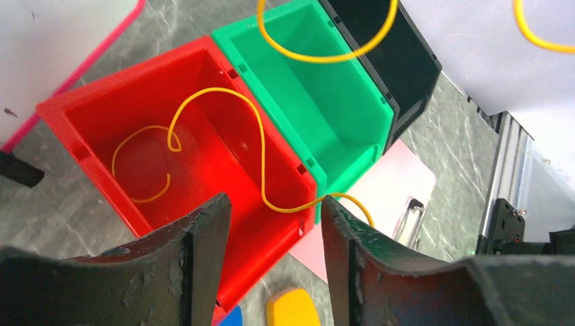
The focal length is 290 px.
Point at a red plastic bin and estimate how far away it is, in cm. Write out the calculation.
Location: (94, 115)
Edges: (122, 217), (253, 113)
Size in pixels = sqrt((253 - 122)^2 + (217 - 113)^2) = 167 px
Actual size: about 11.3 cm
Depth = focal length * actual size / size in pixels = 290 * 11.3 / 167 = 19.6 cm
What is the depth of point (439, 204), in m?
0.407
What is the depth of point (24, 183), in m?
0.187
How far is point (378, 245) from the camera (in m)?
0.083
